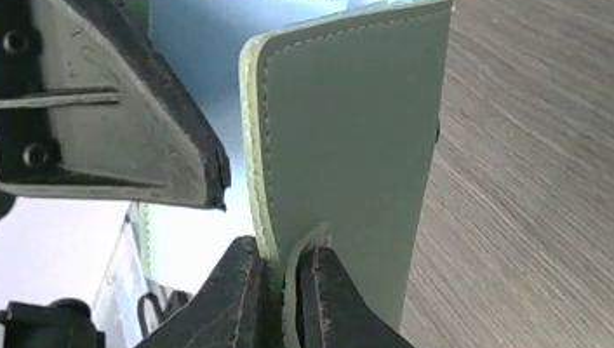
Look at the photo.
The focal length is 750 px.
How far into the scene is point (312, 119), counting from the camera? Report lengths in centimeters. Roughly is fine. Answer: ~13 centimeters
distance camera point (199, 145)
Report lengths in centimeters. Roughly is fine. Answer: ~15 centimeters
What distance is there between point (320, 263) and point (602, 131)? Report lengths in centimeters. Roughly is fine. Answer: ~20 centimeters
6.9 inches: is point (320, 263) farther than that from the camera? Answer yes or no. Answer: no
